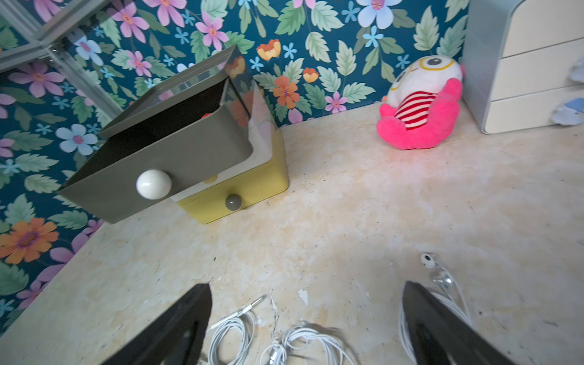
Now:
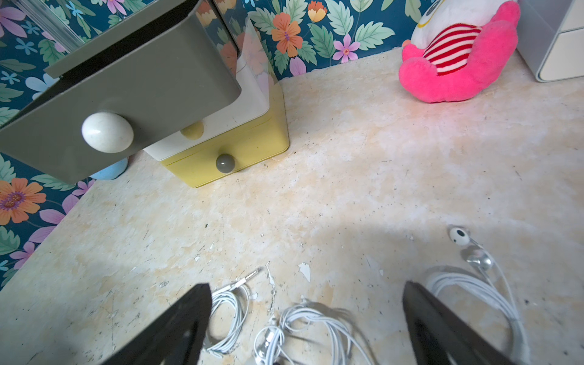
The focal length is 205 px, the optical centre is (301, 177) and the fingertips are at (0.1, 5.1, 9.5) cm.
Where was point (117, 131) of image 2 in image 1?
[162, 183]
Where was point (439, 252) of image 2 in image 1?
[413, 274]
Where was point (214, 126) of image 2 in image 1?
[226, 171]
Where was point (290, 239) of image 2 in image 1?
[290, 268]
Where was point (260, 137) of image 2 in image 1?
[264, 179]
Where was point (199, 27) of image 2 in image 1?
[228, 112]
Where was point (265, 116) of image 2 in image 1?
[269, 163]
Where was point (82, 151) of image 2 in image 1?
[129, 198]
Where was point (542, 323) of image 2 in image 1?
[492, 329]
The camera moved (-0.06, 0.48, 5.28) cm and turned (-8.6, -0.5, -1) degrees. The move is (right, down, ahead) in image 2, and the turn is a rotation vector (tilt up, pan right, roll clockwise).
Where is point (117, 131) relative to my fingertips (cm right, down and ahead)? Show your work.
Same point in image 1: (162, 183)
Lens distortion: small
Corrected for the turn = (162, 183) rotated by (8.6, 0.5, 1) degrees = (164, 150)
Parallax in x = 164 − 117 = 47 px
Pixels from centre = 164 − 301 = -137 px
Depth = (focal length × move right − pixels from centre × move ahead) ÷ parallax = (205 × (-0.06) − (-137) × 5.28) ÷ 47 = (-12.3 − (-723.36)) ÷ 47 = 711.06 ÷ 47 = 15.1 cm
Right of the camera ≈ -13.6 cm
Down from the camera ≈ -3.2 cm
Offset = (right, down, depth) − fingertips = (-13.6, -3.2, 15.1) − (0.1, 5.1, 9.5) = (-13.7, -8.3, 5.6) cm
Between the fingers? no
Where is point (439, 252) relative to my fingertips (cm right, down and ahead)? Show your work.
Same point in image 1: (413, 274)
Lens distortion: small
Corrected for the turn = (413, 274) rotated by (8.6, 0.5, 1) degrees = (407, 241)
Parallax in x = 407 − 439 = -32 px
Pixels from centre = 407 − 301 = 106 px
Depth = (focal length × move right − pixels from centre × move ahead) ÷ parallax = (205 × (-0.06) − 106 × 5.28) ÷ (-32) = (-12.3 − 559.68) ÷ (-32) = -571.98 ÷ (-32) = 17.9 cm
Right of the camera ≈ 12.1 cm
Down from the camera ≈ 6.1 cm
Offset = (right, down, depth) − fingertips = (12.1, 6.1, 17.9) − (0.1, 5.1, 9.5) = (12.0, 1.0, 8.4) cm
Between the fingers? no
